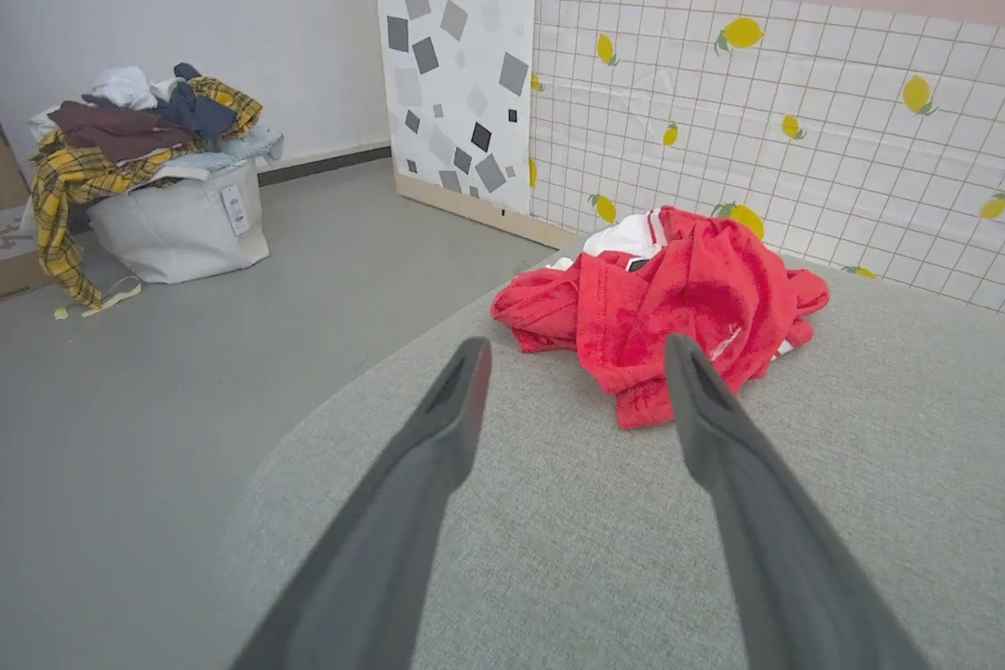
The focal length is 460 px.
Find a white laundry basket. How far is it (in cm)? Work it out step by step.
Pixel: (174, 223)
Endpoints: (170, 185), (195, 278)
Size in pixels = √((195 - 170)² + (278 - 185)²) = 96 px
Real size ≈ 23.7 cm
Depth = focal length · real size / size in pixels = 460 · 23.7 / 96 = 113.6 cm
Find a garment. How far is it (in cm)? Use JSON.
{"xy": [684, 298], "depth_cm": 28.5}
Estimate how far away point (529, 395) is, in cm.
29.1
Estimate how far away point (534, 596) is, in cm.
19.3
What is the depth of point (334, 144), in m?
1.810
